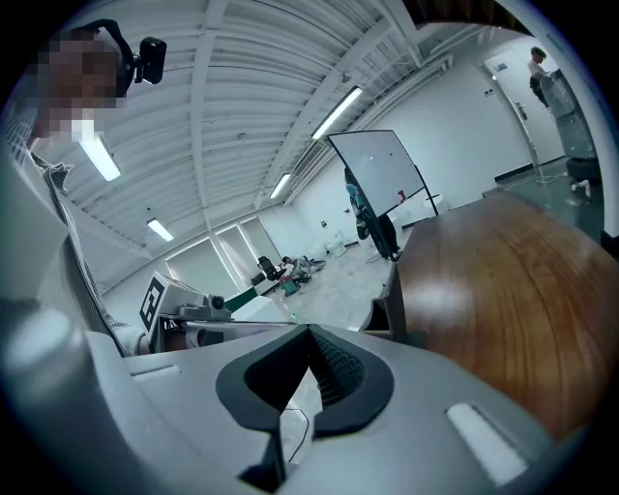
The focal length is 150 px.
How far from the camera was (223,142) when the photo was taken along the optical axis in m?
1.773

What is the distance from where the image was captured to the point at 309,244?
488.8 centimetres

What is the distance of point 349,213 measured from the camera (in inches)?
152.74

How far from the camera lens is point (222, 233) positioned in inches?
165.17

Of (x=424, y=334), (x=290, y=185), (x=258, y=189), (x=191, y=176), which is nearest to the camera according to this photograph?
(x=424, y=334)

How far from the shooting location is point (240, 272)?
170.04 inches

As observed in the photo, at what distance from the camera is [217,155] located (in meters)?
1.920

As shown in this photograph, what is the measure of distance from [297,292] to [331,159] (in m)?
3.417

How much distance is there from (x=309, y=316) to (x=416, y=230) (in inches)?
69.11

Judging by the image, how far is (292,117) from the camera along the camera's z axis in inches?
77.73

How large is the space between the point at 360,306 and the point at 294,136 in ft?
9.664

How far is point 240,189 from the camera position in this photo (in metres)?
3.346

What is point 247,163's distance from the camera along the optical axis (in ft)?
8.501

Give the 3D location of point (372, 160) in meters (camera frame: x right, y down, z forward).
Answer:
(0.634, -0.911, 1.287)

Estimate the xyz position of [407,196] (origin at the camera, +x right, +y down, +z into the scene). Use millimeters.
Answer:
(1088, -591, 1412)

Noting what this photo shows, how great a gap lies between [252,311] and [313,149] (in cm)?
337.4

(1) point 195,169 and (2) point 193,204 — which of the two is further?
(2) point 193,204

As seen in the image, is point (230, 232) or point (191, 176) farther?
point (230, 232)

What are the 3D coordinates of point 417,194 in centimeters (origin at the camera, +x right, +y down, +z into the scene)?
(220.5, -112.9, 252.6)

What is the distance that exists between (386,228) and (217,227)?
4.574m

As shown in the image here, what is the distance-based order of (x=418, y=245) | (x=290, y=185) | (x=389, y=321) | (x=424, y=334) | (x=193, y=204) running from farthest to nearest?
(x=290, y=185), (x=193, y=204), (x=418, y=245), (x=424, y=334), (x=389, y=321)

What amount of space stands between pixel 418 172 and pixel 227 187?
3.597m

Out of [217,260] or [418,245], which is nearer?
[418,245]
